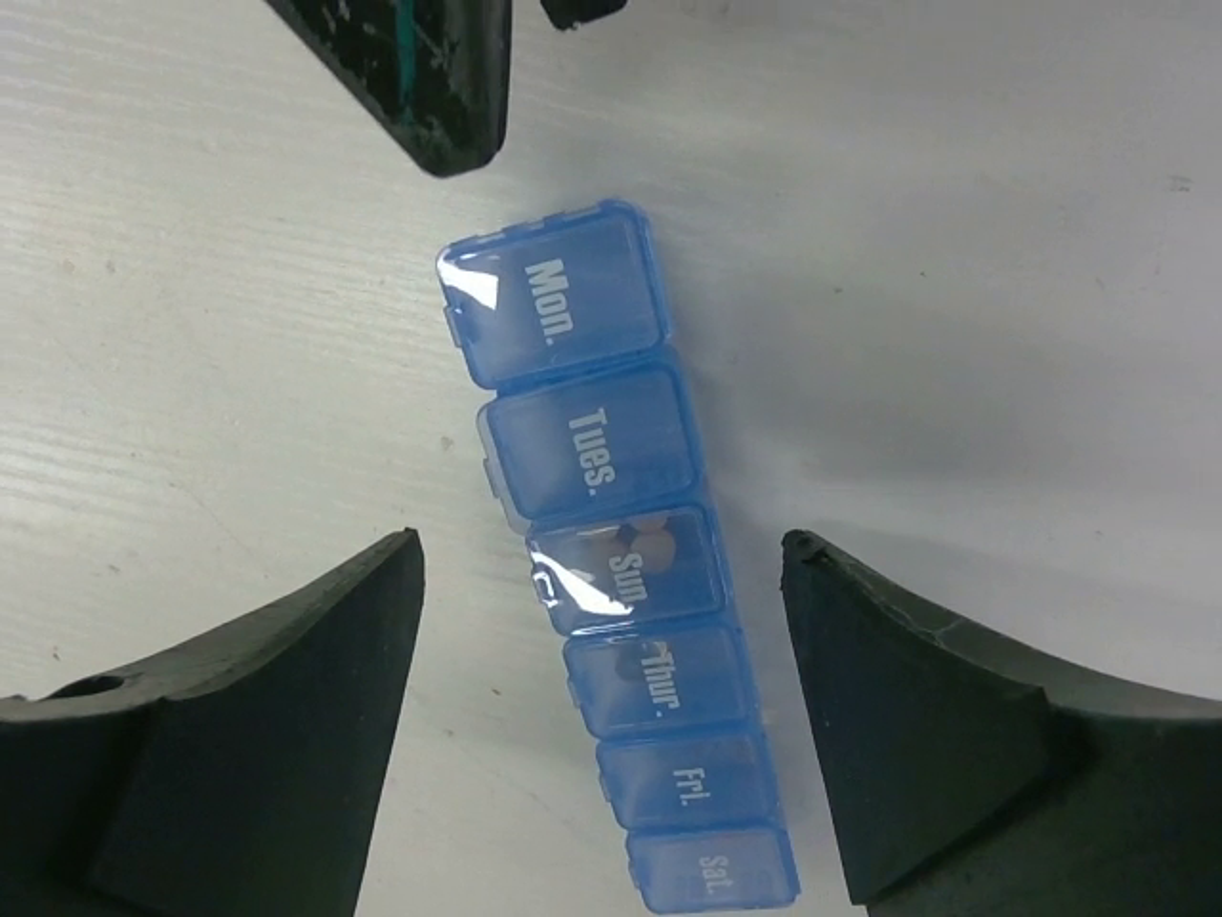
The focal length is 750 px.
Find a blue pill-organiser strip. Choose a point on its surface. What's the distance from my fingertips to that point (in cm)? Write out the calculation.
Where the fingertips would meet: at (601, 545), depth ≈ 14.9 cm
Blue pill-organiser strip: at (558, 319), depth ≈ 13.6 cm
Ahead = object depth − fingertip depth = 13.6 − 14.9 = -1.3 cm
Right of the fingertips ≈ -0.8 cm
Down from the fingertips ≈ -4.2 cm
Straight-line distance = √(ahead² + right² + down²) = √((-1.3)² + (-0.8)² + (-4.2)²) = 4.5 cm
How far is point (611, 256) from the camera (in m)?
0.131
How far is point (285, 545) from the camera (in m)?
0.190
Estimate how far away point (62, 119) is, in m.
0.157
